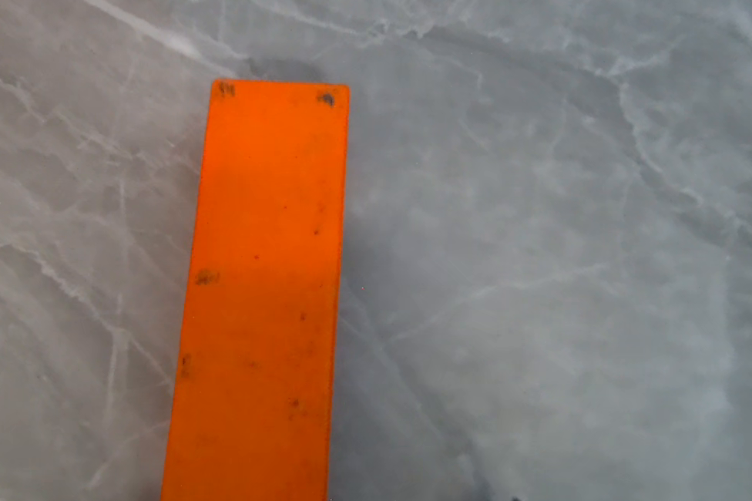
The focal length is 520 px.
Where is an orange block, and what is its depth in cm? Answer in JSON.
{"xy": [244, 493], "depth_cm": 8.9}
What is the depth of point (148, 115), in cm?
12.7
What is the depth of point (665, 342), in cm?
10.9
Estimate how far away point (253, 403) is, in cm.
9.2
